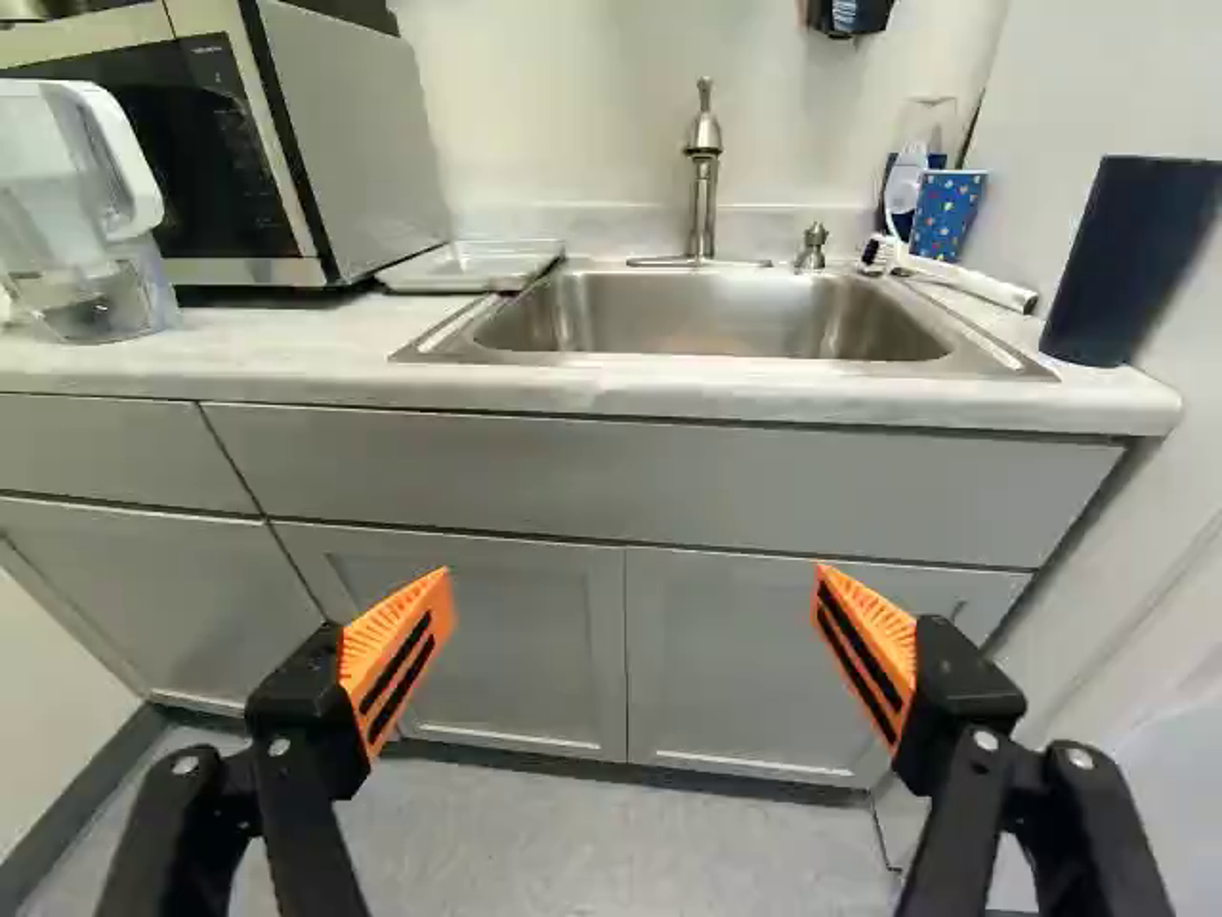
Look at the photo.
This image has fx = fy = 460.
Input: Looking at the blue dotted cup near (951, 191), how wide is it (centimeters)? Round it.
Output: 8 centimeters
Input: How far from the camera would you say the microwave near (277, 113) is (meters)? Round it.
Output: 0.49 meters
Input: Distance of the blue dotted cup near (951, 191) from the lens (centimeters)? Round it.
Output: 65 centimeters
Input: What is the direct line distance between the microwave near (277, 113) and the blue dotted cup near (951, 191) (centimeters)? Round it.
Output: 88 centimeters
